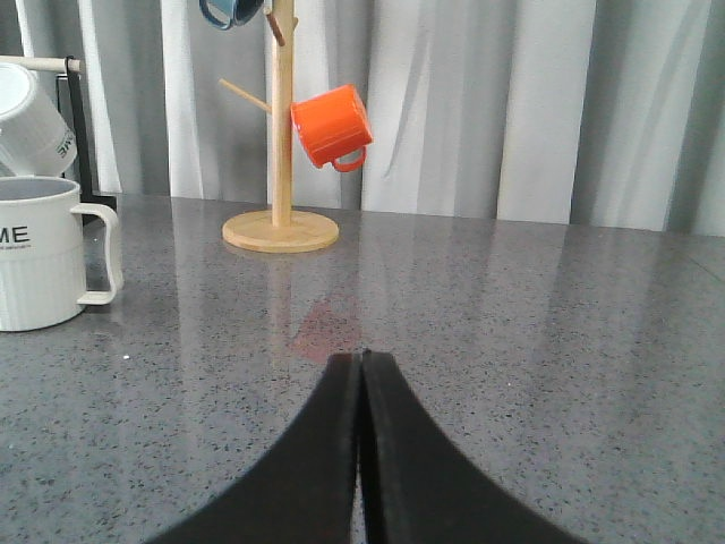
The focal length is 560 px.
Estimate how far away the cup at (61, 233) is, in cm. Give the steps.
Actual size ≈ 10.9 cm
Edge pixels: (61, 178), (61, 321)
Size in the image = 321 − 178 = 143 px
Distance = focal length × actual size / size in the image = 560 × 10.9 / 143 = 42.7 cm
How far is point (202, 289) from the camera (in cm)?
49.1
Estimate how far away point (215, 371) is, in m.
0.367
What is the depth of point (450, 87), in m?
0.698
